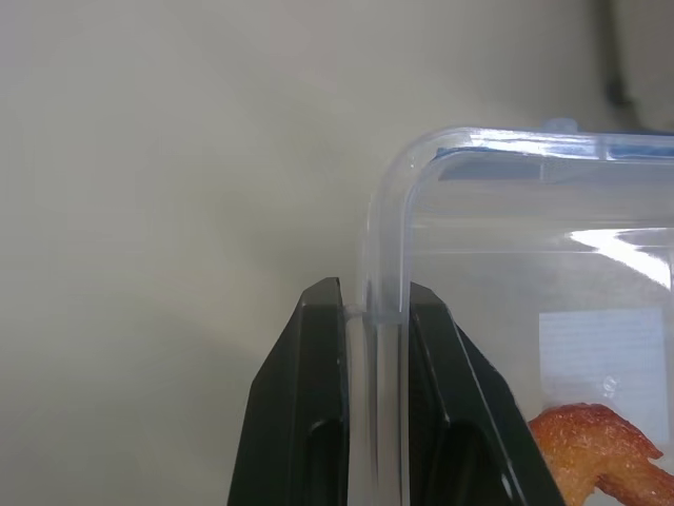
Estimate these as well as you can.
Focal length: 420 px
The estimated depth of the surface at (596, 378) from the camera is 12.7 centimetres.
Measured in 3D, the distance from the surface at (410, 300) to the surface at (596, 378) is 8.5 centimetres.
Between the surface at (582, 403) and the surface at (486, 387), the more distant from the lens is the surface at (582, 403).
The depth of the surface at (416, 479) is 6.9 centimetres.
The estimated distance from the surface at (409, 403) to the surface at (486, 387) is 1.4 centimetres.
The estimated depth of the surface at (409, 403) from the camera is 7.3 centimetres.
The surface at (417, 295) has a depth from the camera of 8.5 centimetres.
